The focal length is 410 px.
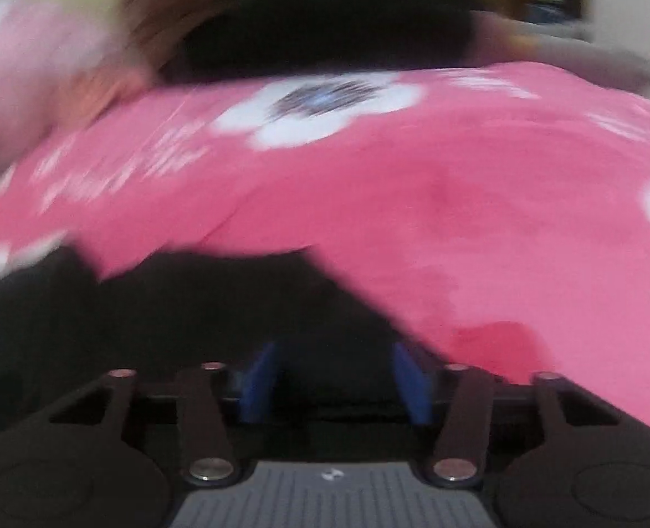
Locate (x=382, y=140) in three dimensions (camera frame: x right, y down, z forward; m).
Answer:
(0.042, -0.091, 0.293)

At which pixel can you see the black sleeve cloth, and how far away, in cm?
[214, 308], 17.0 cm

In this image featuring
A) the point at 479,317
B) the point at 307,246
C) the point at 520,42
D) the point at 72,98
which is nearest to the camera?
the point at 479,317

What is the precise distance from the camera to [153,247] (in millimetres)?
233

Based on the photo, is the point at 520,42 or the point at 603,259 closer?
the point at 603,259

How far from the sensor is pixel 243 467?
0.061m

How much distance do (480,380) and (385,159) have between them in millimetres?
203

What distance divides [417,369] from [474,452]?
3.7cm

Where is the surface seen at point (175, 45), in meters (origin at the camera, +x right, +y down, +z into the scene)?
(-0.237, -0.345, 0.562)

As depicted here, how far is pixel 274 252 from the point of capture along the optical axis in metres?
0.201

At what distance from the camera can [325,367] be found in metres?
0.138

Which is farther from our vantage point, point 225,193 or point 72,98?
point 72,98

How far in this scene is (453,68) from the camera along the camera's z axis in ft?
1.447

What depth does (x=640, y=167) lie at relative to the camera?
8.44 inches

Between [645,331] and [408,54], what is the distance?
422 millimetres

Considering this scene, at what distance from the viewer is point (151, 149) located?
381 millimetres

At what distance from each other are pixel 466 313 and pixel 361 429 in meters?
0.063

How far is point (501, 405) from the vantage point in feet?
0.260
